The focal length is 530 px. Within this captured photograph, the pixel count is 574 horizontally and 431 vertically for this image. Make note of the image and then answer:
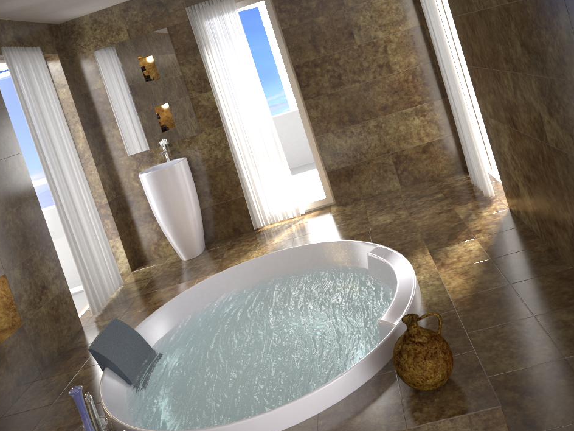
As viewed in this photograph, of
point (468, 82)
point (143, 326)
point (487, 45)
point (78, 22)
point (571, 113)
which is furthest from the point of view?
point (78, 22)

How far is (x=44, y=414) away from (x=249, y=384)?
1.36 m

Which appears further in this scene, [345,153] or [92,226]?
[345,153]

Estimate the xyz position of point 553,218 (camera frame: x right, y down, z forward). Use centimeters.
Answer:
(143, 1, 289)

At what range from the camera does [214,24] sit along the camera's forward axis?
15.4 feet

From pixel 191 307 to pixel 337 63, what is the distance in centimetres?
250

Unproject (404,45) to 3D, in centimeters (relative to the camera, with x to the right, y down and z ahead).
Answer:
(109, -154, 465)

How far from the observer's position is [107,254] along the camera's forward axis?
4.89 m

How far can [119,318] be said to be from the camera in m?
4.31

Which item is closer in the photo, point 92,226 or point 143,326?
point 143,326

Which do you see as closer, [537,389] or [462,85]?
[537,389]

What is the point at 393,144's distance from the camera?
4.95 metres

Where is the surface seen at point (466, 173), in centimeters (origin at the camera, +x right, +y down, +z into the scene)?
(166, -39, 488)

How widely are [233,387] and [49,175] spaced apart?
2441 millimetres

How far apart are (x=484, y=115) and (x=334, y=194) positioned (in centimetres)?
190

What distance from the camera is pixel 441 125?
485 cm

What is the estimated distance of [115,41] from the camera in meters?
4.87

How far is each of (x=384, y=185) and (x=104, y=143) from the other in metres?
2.76

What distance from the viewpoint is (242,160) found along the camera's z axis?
5.08m

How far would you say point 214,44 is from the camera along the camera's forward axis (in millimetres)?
4774

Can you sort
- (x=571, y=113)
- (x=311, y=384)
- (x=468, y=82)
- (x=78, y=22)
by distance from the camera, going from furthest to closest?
(x=78, y=22) > (x=468, y=82) > (x=311, y=384) > (x=571, y=113)

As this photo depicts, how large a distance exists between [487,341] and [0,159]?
10.9 feet

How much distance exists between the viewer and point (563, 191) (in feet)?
8.46
